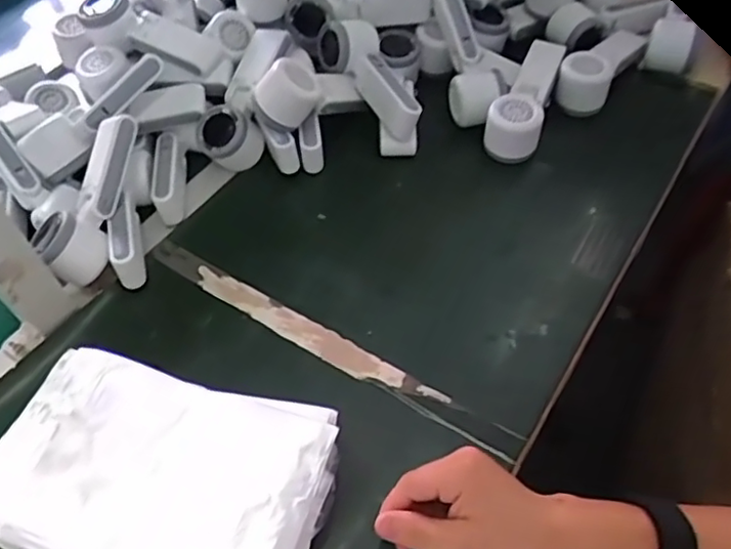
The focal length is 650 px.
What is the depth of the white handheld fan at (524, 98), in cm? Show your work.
Endpoints: (541, 40), (504, 163)
True size: about 14.6 cm
Size in pixels = sqrt((541 - 504)^2 + (163 - 40)^2) = 128 px
Distance from the camera = focal length * true size / size in pixels = 650 * 14.6 / 128 = 74.1 cm
